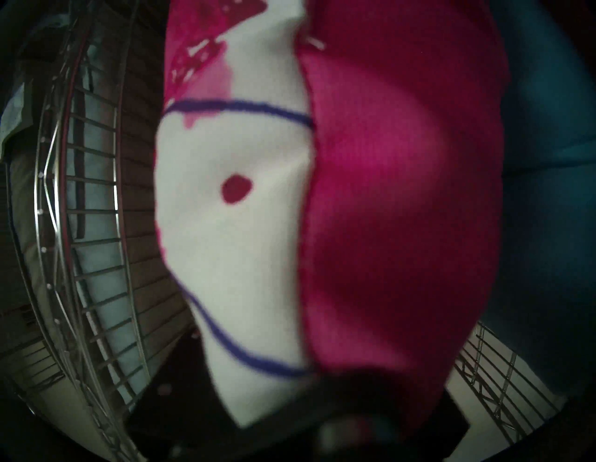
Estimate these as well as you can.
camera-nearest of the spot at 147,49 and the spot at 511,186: spot at 511,186
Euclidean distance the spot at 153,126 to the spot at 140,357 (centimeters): 20
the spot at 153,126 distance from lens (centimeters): 19
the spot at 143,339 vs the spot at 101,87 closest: spot at 101,87
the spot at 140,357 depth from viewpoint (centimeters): 16
